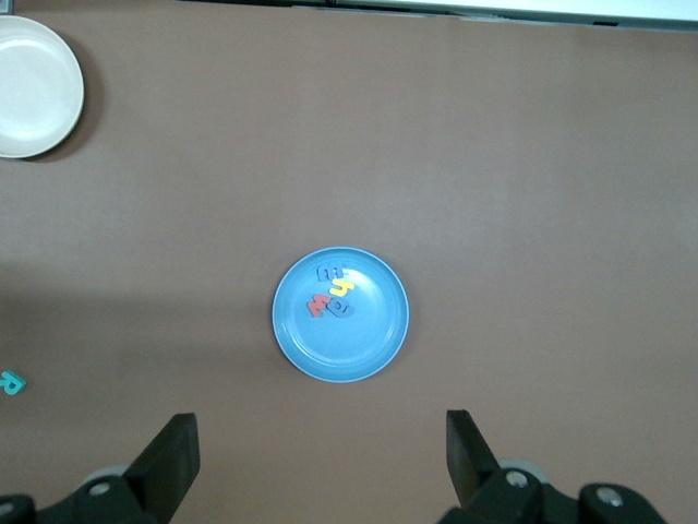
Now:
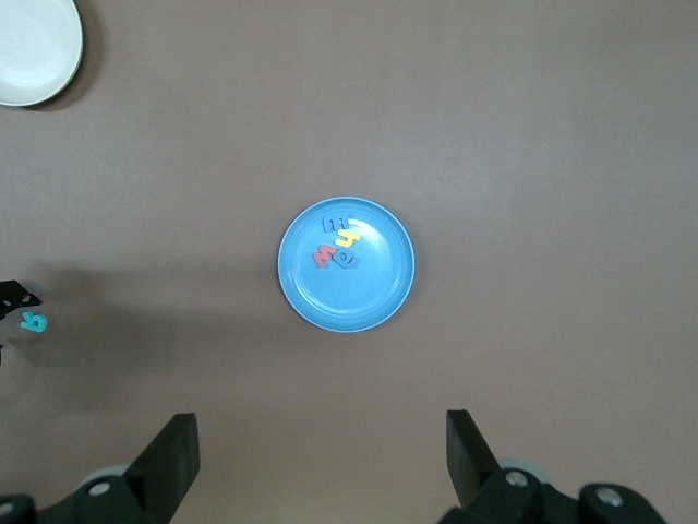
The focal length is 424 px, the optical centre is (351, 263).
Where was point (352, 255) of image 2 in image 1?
[347, 304]
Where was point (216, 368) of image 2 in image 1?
[206, 421]
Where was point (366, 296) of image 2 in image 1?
[361, 345]
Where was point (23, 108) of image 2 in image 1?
[20, 160]
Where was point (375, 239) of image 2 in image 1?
[369, 288]
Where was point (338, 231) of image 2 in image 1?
[333, 281]
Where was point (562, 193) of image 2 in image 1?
[548, 242]
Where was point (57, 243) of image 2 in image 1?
[45, 294]
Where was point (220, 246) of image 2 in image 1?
[214, 295]
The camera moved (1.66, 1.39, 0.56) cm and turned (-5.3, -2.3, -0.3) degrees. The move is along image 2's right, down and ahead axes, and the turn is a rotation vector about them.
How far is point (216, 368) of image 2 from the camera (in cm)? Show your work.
Same point in image 1: (206, 421)
Lens distortion: small
Without the rotation = (206, 421) rotated by (5.3, 2.3, 0.3) degrees = (228, 375)
Parallax in x = 228 - 216 = 12 px
Pixels from centre = 228 - 351 = -123 px
Depth = (focal length × move right - pixels from centre × move ahead) / parallax = (424 × 1.66 - (-123) × 0.56) / 12 = (703.84 - (-68.88)) / 12 = 772.72 / 12 = 64.4 cm
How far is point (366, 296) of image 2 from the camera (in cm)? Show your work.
Same point in image 1: (361, 345)
Lens distortion: small
Without the rotation = (361, 345) rotated by (5.3, 2.3, 0.3) degrees = (377, 305)
Parallax in x = 377 - 366 = 11 px
Pixels from centre = 377 - 351 = 26 px
Depth = (focal length × move right - pixels from centre × move ahead) / parallax = (424 × 1.66 - 26 × 0.56) / 11 = (703.84 - 14.56) / 11 = 689.28 / 11 = 62.7 cm
